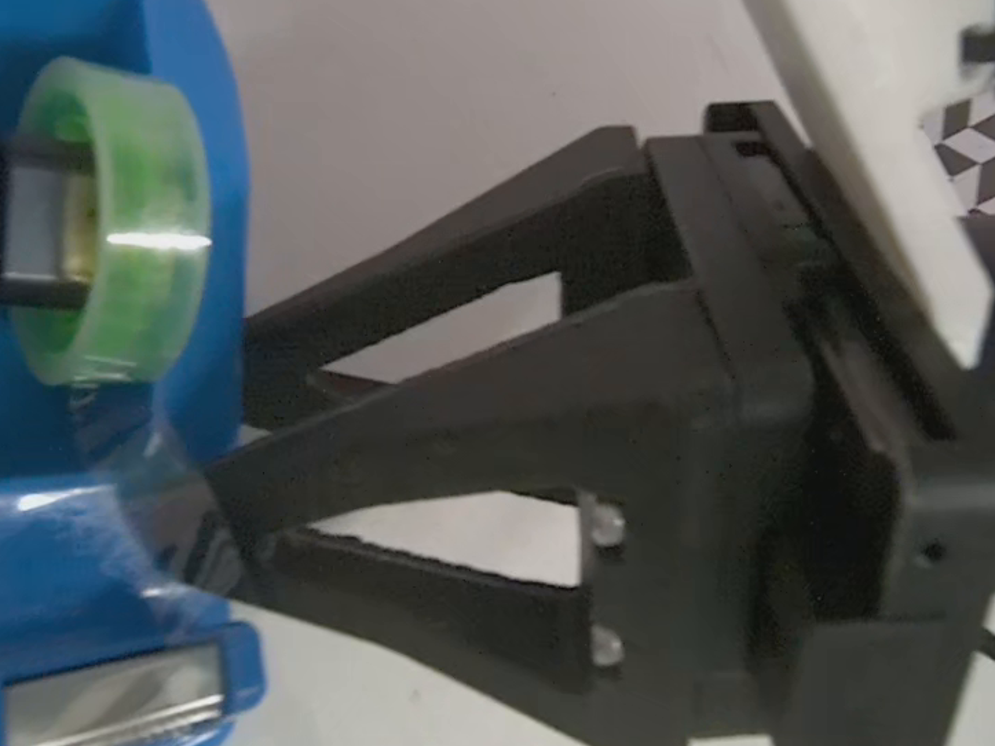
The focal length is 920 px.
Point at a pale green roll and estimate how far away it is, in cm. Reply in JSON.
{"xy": [114, 340], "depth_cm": 11.6}
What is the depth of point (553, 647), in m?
0.129
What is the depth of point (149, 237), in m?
0.113
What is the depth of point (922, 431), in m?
0.102
